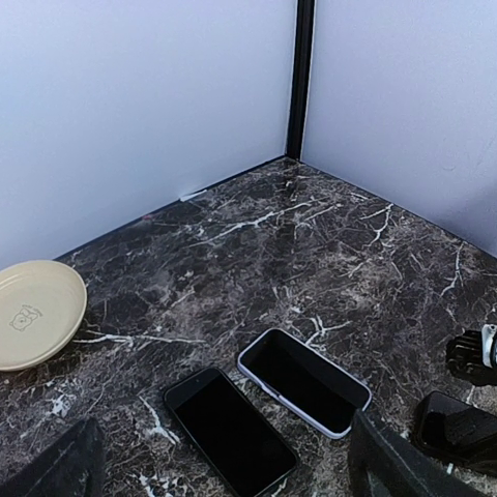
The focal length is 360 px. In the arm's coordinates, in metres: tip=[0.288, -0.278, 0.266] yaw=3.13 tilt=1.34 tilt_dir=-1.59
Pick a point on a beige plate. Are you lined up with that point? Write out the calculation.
Beige plate: pixel (19, 318)
Spot straight below the gripper: below the image
Offset right in the image ≈ -0.284 m
Offset up in the image ≈ 0.251 m
Image right, in the arm's axes = (cos(yaw), sin(yaw)) = (cos(3.13), sin(3.13)) = (-1.000, 0.012)
Image up, in the arm's axes = (-sin(yaw), cos(yaw)) = (-0.012, -1.000)
Move = offset right × image right + offset up × image up = -0.284 × (-1.000, 0.012) + 0.251 × (-0.012, -1.000) = (0.281, -0.254) m
Target = tip + move = (0.288, -0.278) + (0.281, -0.254) = (0.569, -0.532) m
Distance to move = √(0.281² + (-0.254)²) = 0.379 m
Lined up (within 0.02 m)? 0.379 ≥ 0.02, so no
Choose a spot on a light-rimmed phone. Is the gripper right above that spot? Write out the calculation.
Light-rimmed phone: pixel (312, 385)
Spot straight below the gripper: below the image
Offset right in the image ≈ 0.099 m
Offset up in the image ≈ 0.158 m
Image right, in the arm's axes = (cos(yaw), sin(yaw)) = (cos(3.13), sin(3.13)) = (-1.000, 0.012)
Image up, in the arm's axes = (-sin(yaw), cos(yaw)) = (-0.012, -1.000)
Move = offset right × image right + offset up × image up = 0.099 × (-1.000, 0.012) + 0.158 × (-0.012, -1.000) = (-0.101, -0.157) m
Target = tip + move = (0.288, -0.278) + (-0.101, -0.157) = (0.187, -0.435) m
Distance to move = √((-0.101)² + (-0.157)²) = 0.187 m
Lined up (within 0.02 m)? 0.187 ≥ 0.02, so no
